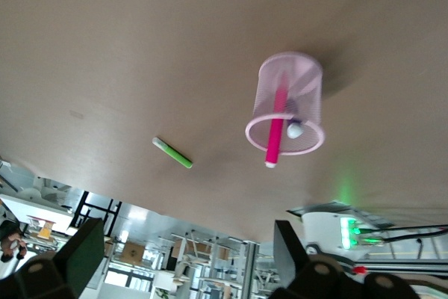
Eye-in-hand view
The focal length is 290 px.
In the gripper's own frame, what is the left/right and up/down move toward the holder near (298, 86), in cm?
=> 11.0 cm to the right and 7.9 cm up.
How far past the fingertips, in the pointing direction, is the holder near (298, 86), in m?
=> 0.167 m.
